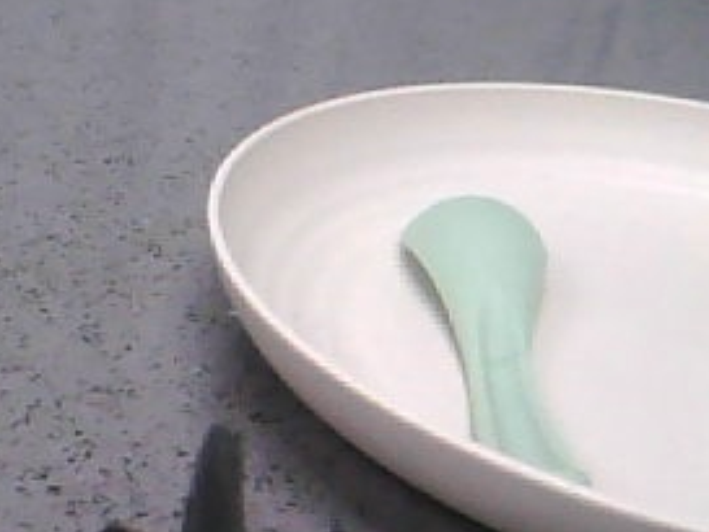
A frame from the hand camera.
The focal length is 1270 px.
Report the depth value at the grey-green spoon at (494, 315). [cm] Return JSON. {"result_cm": 30.3}
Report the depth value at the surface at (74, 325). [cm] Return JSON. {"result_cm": 29.2}
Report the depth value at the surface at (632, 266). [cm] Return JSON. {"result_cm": 36.1}
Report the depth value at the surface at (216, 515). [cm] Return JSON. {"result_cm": 11.8}
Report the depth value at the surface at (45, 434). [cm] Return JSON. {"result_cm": 25.0}
